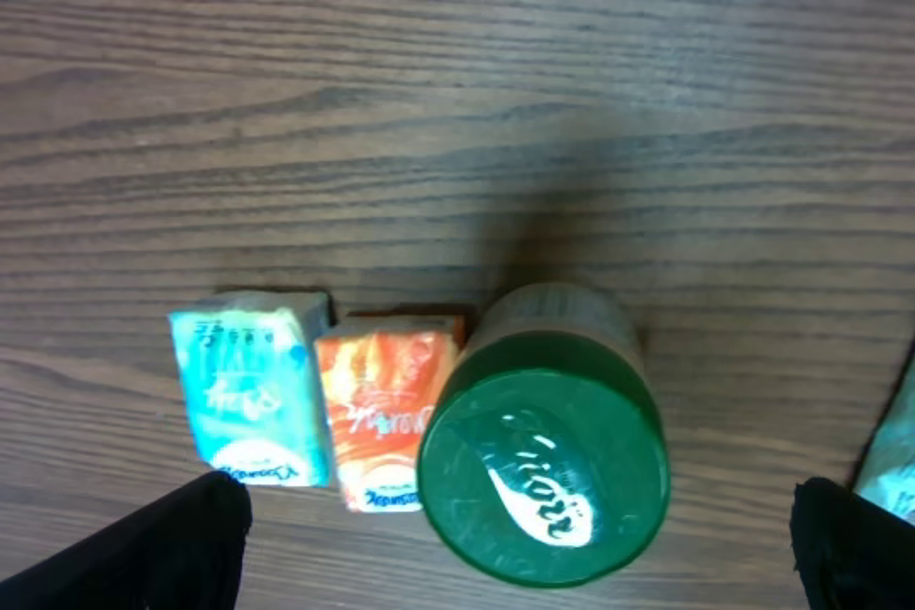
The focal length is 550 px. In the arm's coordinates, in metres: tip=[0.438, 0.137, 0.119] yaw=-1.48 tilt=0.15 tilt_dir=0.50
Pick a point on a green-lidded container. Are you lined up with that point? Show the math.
Green-lidded container: at (544, 482)
Spot straight below the gripper: (540, 406)
Offset right in the picture ≈ 0.001 m
Offset up in the picture ≈ -0.018 m
Picture right, in the arm's axes = (cos(yaw), sin(yaw)) = (cos(-1.48), sin(-1.48)) = (0.091, -0.996)
Picture up, in the arm's axes = (-sin(yaw), cos(yaw)) = (0.996, 0.091)
Move = offset right × picture right + offset up × picture up = 0.001 × (0.091, -0.996) + (-0.018) × (0.996, 0.091) = (-0.018, -0.003) m
New position = tip + move = (0.438, 0.137) + (-0.018, -0.003) = (0.420, 0.134) m
Distance to move = √((-0.018)² + (-0.003)²) = 0.018 m
Lined up (within 0.02 m)? 0.018 < 0.02, so yes
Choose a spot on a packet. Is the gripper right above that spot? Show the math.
Packet: at (248, 331)
Spot straight below the gripper: (540, 406)
Offset right in the picture ≈ -0.107 m
Offset up in the picture ≈ -0.004 m
Picture right, in the arm's axes = (cos(yaw), sin(yaw)) = (cos(-1.48), sin(-1.48)) = (0.091, -0.996)
Picture up, in the arm's axes = (-sin(yaw), cos(yaw)) = (0.996, 0.091)
Move = offset right × picture right + offset up × picture up = -0.107 × (0.091, -0.996) + (-0.004) × (0.996, 0.091) = (-0.014, 0.106) m
New position = tip + move = (0.438, 0.137) + (-0.014, 0.106) = (0.424, 0.243) m
Distance to move = √((-0.014)² + 0.106²) = 0.107 m
Lined up (within 0.02 m)? 0.107 ≥ 0.02, so no
